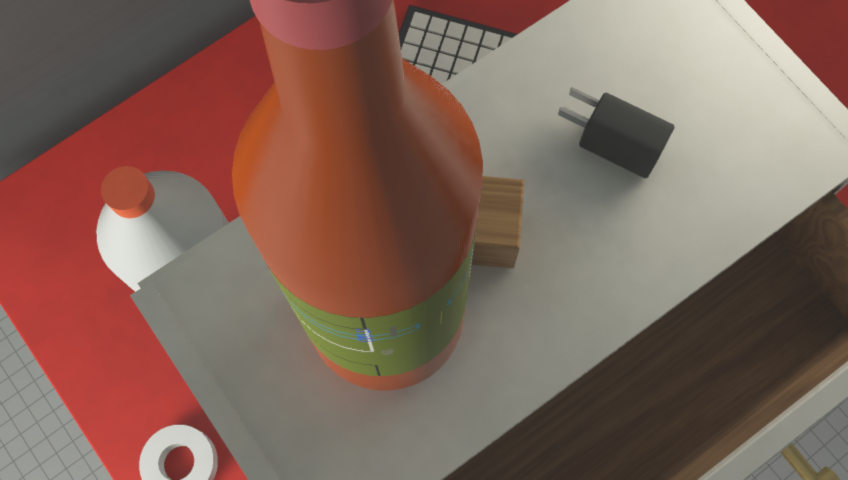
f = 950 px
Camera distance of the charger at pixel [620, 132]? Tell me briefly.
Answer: Roughly 463 mm from the viewpoint.
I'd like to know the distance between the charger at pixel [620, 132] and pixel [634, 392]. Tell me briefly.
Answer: About 168 mm.
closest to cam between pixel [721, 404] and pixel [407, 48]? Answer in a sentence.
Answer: The nearer one is pixel [721, 404].
